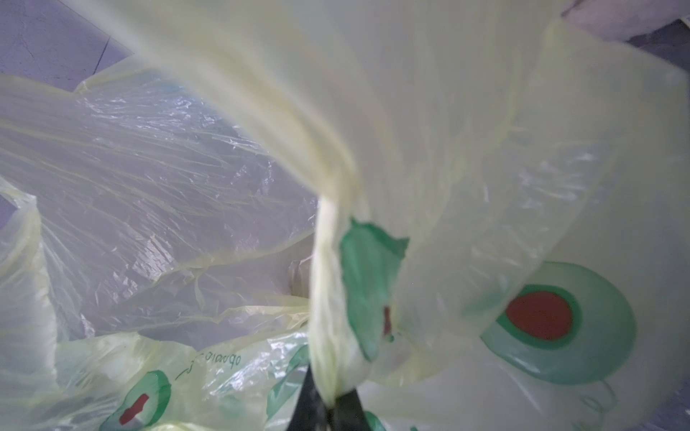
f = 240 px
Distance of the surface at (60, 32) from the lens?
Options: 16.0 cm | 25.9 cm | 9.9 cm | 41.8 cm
41.8 cm
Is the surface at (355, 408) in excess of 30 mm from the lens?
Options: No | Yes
Yes
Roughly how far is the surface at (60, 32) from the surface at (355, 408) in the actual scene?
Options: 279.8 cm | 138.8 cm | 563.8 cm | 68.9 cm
68.9 cm
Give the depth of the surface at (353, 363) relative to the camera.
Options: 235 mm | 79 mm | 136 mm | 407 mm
79 mm
